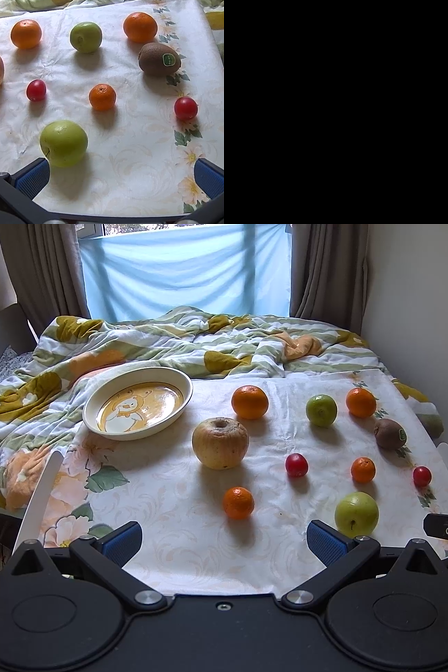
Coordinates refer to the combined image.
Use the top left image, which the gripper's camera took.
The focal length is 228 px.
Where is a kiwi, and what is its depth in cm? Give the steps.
Position in the image: (159, 59)
Edges: (138, 57), (181, 63)
Size in the image = sqrt((181 - 138)^2 + (63 - 57)^2) = 43 px
Actual size: about 6.2 cm
Depth = focal length * actual size / size in the image = 228 * 6.2 / 43 = 32.9 cm
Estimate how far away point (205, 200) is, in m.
0.218
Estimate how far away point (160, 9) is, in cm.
44.2
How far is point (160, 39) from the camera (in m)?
0.384
